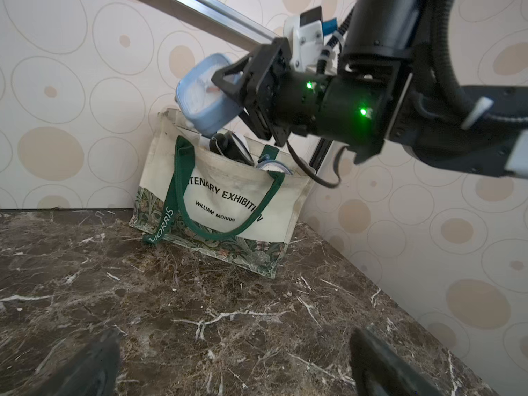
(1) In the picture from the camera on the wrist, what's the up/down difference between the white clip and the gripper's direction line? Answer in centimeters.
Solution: Moving 7.3 cm up aligns it.
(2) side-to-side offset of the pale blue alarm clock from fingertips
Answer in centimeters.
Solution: It's 4.2 cm left.
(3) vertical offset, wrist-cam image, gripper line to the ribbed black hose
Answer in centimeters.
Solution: 11.2 cm up relative to the gripper axis.
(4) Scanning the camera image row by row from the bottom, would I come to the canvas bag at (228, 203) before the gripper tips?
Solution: No.
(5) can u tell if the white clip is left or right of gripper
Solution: The answer is right.
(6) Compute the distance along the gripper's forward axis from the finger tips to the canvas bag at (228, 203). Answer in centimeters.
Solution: The canvas bag is 31.5 cm ahead.
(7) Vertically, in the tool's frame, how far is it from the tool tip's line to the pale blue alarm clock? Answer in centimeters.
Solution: Around 7.3 cm up, I think.
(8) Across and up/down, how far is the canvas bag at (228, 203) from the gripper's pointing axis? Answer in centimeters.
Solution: It's 0.9 cm left and 9.1 cm down in the gripper's frame.
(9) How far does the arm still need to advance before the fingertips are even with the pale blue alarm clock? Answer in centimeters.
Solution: 25.3 cm or so.
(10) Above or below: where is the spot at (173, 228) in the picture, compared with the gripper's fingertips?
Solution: In the picture, the spot at (173, 228) is above the gripper's fingertips.
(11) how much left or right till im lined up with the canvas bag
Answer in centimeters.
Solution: Something like 0.9 cm left.
